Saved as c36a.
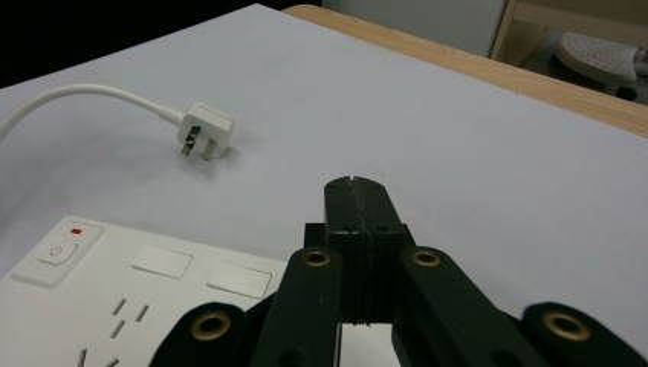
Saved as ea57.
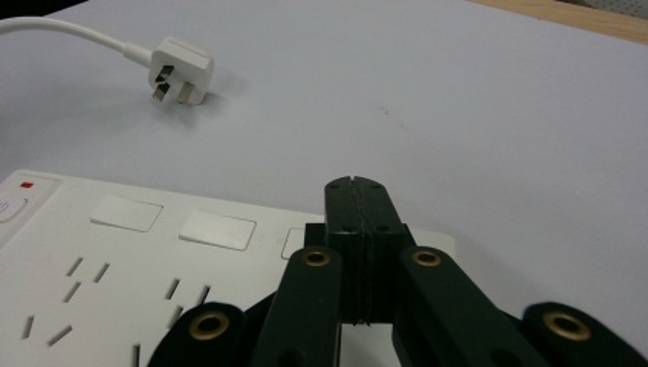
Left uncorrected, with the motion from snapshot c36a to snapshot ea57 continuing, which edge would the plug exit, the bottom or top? top
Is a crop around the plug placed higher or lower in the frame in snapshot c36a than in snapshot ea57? lower
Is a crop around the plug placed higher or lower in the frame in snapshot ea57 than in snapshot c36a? higher
